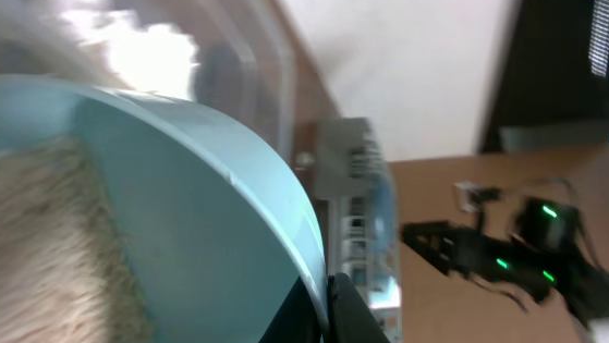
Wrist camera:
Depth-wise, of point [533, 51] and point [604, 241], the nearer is point [533, 51].
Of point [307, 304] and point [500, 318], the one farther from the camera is point [500, 318].
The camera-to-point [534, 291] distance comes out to 459 mm.
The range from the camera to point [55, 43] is 214 mm.
